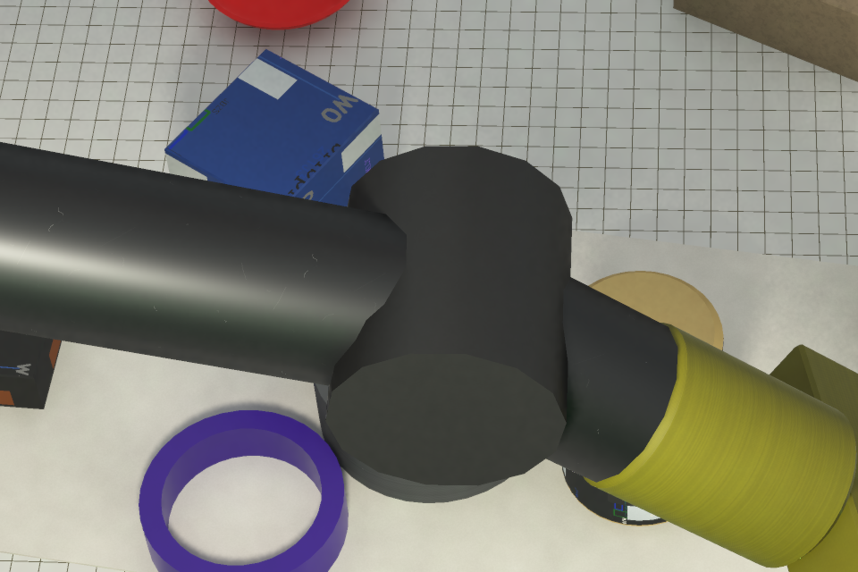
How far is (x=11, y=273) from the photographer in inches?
30.24

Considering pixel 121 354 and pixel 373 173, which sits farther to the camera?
pixel 121 354

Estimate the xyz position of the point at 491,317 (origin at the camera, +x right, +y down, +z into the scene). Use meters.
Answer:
(0.019, 0.010, 0.786)

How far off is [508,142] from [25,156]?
0.61 m

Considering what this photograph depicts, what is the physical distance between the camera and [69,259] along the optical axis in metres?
0.77

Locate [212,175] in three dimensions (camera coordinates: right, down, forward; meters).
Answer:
(-0.100, -0.051, 1.184)

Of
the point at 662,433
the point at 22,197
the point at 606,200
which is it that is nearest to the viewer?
the point at 22,197

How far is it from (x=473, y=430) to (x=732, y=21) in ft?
2.08

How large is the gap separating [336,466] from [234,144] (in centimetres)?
16.0

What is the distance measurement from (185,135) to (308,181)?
0.07 meters

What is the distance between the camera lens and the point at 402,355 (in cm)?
77.7

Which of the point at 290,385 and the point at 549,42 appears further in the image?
the point at 549,42

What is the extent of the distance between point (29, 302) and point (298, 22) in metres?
0.64

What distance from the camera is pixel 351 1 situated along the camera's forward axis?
1.43 metres

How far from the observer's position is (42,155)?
30.92 inches

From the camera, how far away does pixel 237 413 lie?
123.9 cm

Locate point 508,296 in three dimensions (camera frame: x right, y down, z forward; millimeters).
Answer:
(24, 3, 793)

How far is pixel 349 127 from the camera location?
1196 millimetres

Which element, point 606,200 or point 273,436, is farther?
point 606,200

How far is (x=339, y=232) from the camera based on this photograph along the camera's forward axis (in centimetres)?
79.8

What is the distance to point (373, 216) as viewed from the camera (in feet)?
2.66

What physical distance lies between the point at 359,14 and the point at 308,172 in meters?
0.26

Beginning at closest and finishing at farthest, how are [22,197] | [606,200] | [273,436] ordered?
[22,197]
[273,436]
[606,200]
